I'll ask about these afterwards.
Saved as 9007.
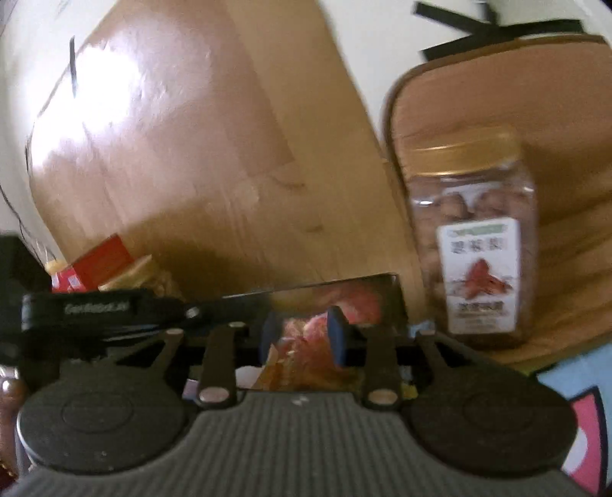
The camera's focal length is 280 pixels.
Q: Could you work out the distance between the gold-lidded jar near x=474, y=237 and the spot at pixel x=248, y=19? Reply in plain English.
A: About 11.2 inches.
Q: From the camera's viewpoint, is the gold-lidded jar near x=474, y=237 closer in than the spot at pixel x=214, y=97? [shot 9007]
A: yes
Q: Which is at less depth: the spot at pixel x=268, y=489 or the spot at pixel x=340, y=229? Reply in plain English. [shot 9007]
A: The spot at pixel x=268, y=489, by the look of it.
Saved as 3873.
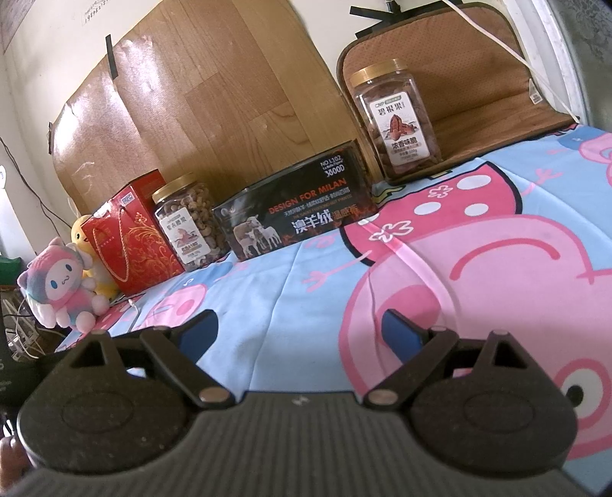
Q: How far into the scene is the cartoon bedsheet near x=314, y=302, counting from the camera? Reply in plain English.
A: About 8.3 inches.
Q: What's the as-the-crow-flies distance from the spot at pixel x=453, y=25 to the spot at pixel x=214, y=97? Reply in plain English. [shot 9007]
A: roughly 10.1 inches
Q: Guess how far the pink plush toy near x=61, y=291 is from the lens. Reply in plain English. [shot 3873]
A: Roughly 16.2 inches from the viewpoint.
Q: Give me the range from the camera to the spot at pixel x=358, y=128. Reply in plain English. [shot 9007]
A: It's 9.9 inches away.
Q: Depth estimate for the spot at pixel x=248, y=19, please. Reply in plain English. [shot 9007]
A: The depth is 8.6 inches.
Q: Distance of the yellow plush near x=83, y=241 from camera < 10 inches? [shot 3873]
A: no
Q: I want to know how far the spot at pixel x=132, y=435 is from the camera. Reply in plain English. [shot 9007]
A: Somewhere near 1.5 inches.
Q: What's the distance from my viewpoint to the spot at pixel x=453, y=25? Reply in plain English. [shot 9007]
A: 6.8 inches or so.
